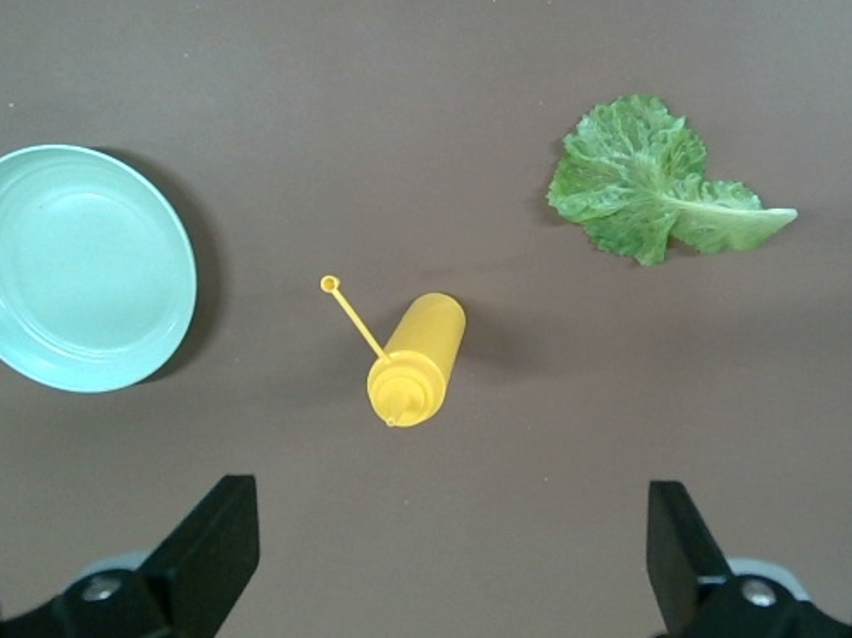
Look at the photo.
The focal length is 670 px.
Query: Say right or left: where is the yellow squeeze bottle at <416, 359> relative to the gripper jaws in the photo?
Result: Left
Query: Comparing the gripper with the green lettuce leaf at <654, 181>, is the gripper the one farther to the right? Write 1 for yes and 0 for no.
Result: 0
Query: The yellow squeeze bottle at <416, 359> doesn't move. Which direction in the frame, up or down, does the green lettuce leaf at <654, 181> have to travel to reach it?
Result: Down
